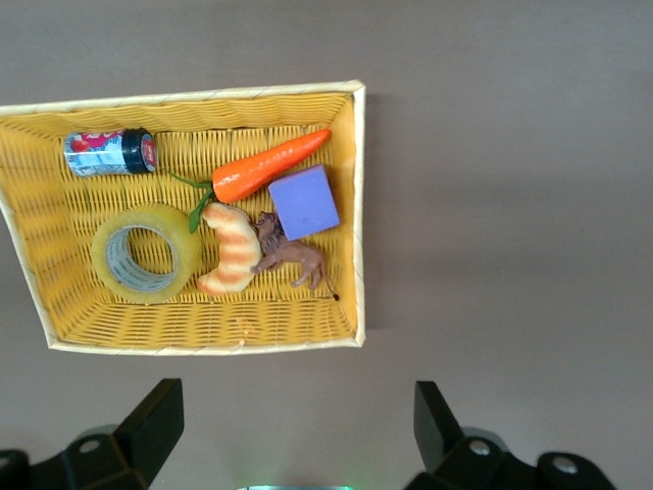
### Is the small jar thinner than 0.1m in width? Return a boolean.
true

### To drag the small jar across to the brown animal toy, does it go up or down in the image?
down

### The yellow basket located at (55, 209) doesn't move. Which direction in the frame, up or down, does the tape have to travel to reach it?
up

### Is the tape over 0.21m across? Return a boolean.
false

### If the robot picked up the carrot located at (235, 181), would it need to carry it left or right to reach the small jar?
left

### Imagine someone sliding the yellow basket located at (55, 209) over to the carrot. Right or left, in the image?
right

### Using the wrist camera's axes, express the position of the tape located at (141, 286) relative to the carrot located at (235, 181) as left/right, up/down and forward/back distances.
left by 0.120m, down by 0.118m and forward by 0.036m

